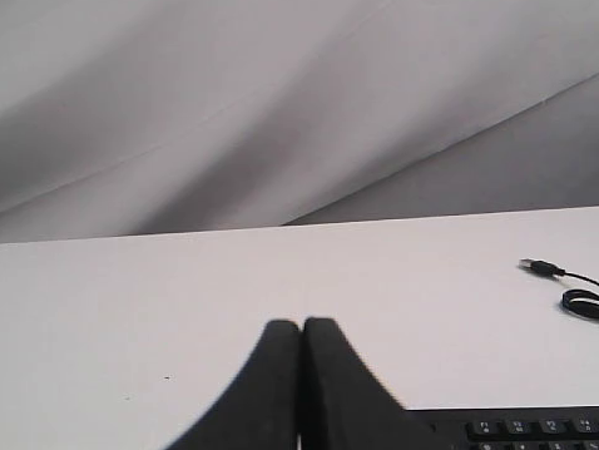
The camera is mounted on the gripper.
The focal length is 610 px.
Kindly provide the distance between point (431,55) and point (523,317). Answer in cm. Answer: 33.7
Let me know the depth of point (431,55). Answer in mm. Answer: 648
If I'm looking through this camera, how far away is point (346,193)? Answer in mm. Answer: 732
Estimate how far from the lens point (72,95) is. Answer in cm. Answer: 68.2
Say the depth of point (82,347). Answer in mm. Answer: 454
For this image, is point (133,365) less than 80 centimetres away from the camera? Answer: yes
